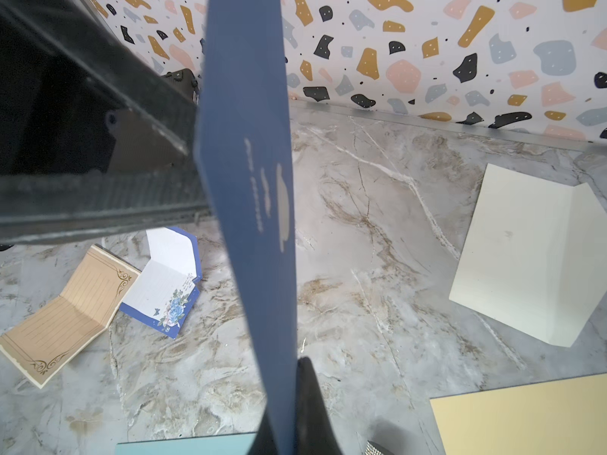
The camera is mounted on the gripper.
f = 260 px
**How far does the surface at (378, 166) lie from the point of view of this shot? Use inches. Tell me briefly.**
Looking through the camera, the surface at (378, 166) is about 17.4 inches away.

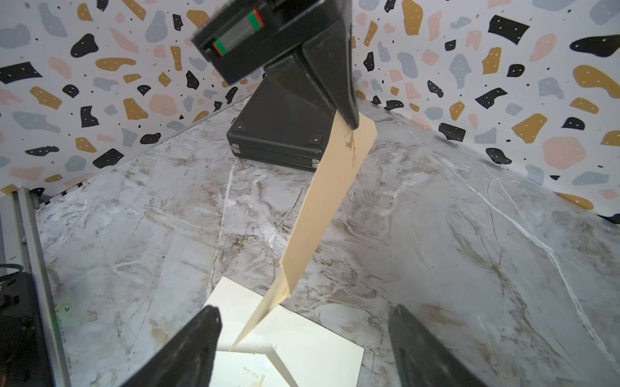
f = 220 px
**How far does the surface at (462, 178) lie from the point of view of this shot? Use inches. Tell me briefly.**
Looking through the camera, the surface at (462, 178) is about 16.8 inches away.

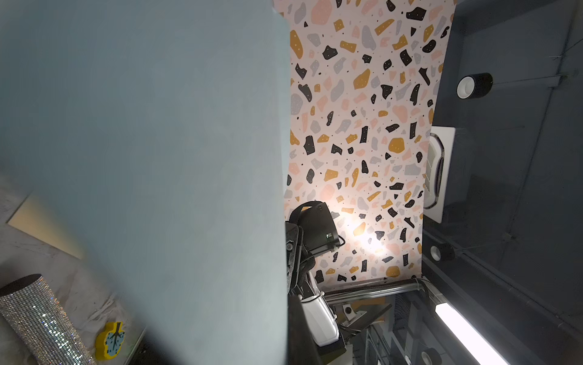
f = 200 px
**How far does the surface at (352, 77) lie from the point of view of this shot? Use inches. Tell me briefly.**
Looking through the camera, the surface at (352, 77) is about 24.4 inches away.

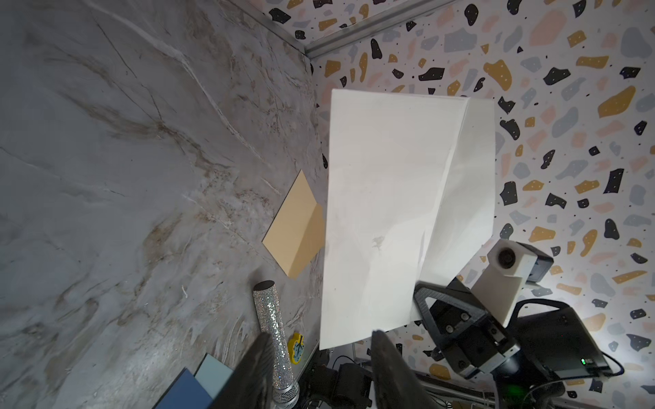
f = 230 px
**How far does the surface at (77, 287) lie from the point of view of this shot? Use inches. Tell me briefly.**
Looking through the camera, the surface at (77, 287) is about 8.1 inches away.

